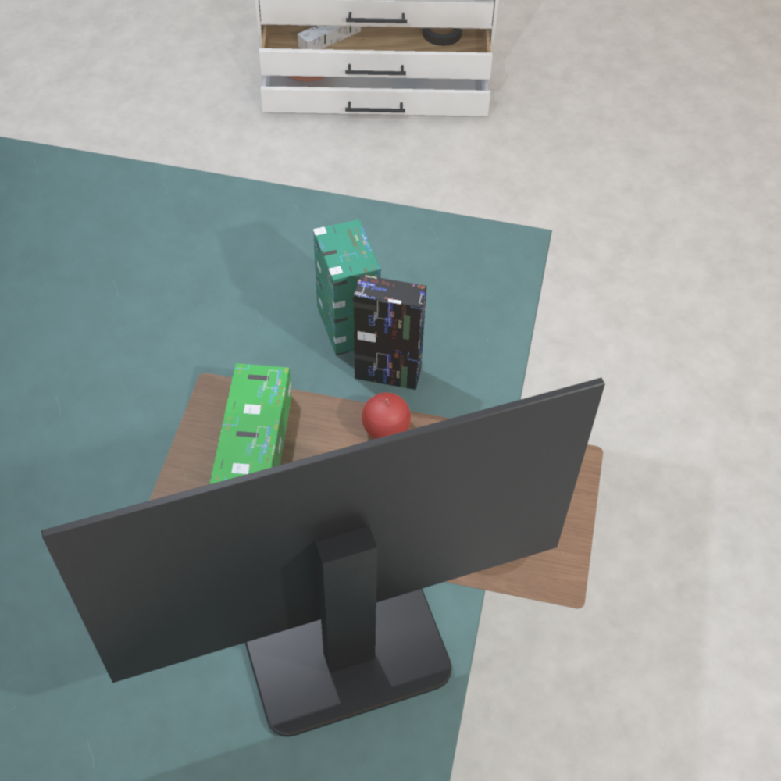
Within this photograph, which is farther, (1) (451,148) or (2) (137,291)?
(1) (451,148)

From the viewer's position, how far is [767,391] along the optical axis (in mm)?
2457

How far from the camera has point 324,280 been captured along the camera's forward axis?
4.904 feet

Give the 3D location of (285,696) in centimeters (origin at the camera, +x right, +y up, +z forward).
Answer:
(-11.9, -34.6, 125.4)

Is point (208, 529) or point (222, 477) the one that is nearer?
point (208, 529)

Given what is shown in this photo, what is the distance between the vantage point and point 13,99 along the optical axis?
2990mm

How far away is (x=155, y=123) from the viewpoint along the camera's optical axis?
2943 millimetres

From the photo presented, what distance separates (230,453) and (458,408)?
324mm

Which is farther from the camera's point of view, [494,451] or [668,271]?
[668,271]

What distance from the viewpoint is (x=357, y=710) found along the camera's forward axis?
1246 millimetres

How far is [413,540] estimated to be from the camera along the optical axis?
113.7 centimetres

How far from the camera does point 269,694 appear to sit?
4.116ft

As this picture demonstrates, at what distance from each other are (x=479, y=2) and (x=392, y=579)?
81.05 inches

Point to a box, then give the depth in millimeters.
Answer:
(388, 331), 1435 millimeters

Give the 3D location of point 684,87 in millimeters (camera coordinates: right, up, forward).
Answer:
(816, 842, 3076)

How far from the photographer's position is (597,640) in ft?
6.890

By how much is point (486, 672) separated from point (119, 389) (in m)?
0.934

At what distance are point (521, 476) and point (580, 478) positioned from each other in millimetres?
359
